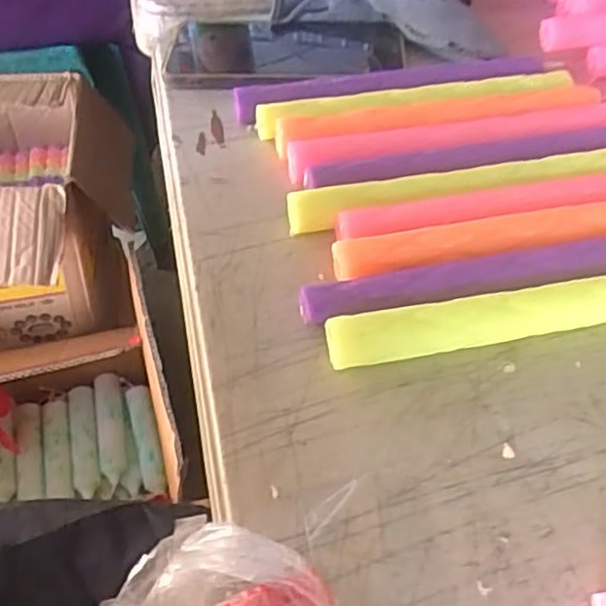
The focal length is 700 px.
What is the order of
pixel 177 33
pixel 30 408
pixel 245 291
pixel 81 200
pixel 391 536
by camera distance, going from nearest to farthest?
1. pixel 391 536
2. pixel 245 291
3. pixel 177 33
4. pixel 81 200
5. pixel 30 408

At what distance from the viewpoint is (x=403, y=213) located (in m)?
0.341

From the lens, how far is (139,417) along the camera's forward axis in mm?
910

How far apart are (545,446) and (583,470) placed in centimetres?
1.6

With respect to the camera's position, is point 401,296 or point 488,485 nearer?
point 488,485

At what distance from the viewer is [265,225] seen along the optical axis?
0.364m

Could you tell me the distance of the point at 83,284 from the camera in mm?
855

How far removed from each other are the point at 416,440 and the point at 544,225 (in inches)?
5.18

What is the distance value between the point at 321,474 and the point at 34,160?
0.787m

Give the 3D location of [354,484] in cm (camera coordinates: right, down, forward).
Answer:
(1.9, 6.8, 26.3)

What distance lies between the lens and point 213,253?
0.352m

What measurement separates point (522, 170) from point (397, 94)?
9.2 cm

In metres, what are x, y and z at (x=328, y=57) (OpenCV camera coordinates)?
(0.019, -0.184, 0.522)

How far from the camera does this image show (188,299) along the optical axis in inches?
13.36

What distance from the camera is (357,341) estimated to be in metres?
0.291

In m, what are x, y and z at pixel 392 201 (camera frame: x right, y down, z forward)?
(0.045, -0.051, 0.348)

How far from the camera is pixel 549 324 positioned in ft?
1.016

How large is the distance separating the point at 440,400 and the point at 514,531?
6.0 cm

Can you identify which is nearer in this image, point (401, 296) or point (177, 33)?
point (401, 296)

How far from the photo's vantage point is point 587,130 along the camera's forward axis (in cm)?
39.4

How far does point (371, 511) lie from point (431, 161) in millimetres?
195

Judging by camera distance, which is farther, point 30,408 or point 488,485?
point 30,408

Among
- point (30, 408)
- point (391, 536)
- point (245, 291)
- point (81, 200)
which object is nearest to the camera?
point (391, 536)
